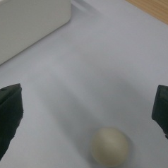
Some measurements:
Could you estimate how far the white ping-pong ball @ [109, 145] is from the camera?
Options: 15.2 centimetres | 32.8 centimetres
15.2 centimetres
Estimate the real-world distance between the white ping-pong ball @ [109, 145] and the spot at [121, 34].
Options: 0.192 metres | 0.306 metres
0.192 metres
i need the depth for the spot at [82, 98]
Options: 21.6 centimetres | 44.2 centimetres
21.6 centimetres
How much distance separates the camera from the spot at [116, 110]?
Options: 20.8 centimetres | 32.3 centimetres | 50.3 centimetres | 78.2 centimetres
20.8 centimetres
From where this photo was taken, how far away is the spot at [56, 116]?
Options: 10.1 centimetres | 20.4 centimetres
20.4 centimetres
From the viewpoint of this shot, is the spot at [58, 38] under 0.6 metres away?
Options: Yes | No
Yes
